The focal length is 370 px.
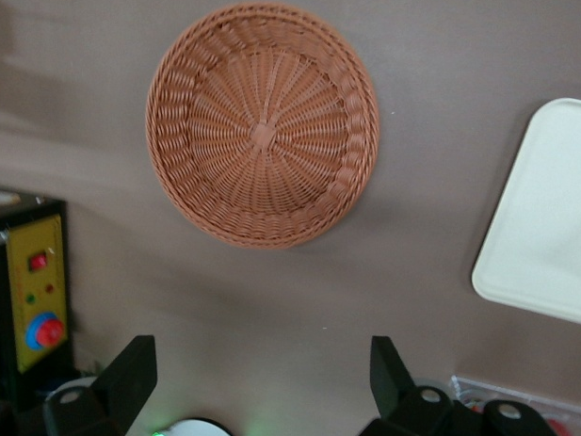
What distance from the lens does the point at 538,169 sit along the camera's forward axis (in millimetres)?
449

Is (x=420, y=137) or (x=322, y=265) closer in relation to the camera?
(x=420, y=137)

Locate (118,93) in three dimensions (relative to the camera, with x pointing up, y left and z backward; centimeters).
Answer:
(17.9, 24.8, -52.7)

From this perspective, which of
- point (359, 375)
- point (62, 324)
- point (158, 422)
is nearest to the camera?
point (359, 375)

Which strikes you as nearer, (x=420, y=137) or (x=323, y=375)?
(x=420, y=137)

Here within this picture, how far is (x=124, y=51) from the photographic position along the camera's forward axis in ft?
1.674

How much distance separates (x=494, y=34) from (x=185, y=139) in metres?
0.406

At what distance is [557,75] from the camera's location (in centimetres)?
42.2

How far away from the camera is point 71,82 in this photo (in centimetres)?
53.6

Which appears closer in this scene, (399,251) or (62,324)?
(399,251)

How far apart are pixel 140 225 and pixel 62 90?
22.6cm

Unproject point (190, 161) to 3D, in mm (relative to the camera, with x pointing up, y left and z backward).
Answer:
(79, 139, -513)

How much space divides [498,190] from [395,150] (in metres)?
0.141

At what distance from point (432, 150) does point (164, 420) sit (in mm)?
659

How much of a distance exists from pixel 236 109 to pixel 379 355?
0.425 metres

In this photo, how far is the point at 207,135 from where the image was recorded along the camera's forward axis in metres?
0.506

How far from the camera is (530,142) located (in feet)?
1.452

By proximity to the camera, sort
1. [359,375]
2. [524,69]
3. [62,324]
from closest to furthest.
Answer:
1. [524,69]
2. [359,375]
3. [62,324]

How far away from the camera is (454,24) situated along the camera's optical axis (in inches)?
16.88

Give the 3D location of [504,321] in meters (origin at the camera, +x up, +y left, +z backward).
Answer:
(-0.146, -0.302, -0.508)

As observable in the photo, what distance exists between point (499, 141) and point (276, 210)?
0.978 feet

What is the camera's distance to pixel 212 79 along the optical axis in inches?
19.10

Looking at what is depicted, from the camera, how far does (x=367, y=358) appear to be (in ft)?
1.846
